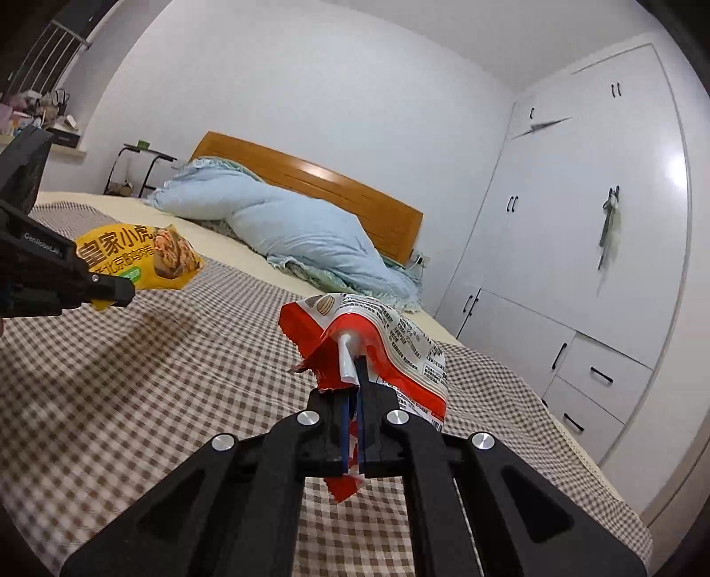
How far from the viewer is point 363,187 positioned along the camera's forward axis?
1.811 metres

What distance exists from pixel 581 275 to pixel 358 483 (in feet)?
4.197

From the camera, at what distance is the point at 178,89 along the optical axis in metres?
1.484

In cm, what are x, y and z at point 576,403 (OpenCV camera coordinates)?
(84.8, 41.6, 71.6)

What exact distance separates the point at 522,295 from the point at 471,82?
1986 mm

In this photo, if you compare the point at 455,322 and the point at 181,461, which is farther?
the point at 455,322

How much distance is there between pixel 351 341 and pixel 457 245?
2.120m

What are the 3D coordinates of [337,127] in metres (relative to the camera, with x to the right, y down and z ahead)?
(-0.120, -1.237, 1.758)

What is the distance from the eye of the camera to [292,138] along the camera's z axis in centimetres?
173.7

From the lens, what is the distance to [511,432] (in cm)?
38.1

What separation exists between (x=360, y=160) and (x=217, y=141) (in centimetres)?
108.9

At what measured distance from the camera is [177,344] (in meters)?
0.272

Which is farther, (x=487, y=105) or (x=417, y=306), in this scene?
(x=487, y=105)

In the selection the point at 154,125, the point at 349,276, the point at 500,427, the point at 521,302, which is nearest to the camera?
the point at 500,427

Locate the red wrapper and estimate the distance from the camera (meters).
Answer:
(391, 342), 0.125 meters

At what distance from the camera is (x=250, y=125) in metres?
1.670

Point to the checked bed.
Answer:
(133, 377)

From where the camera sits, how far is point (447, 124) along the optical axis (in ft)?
5.980

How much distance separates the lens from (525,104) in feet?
5.182
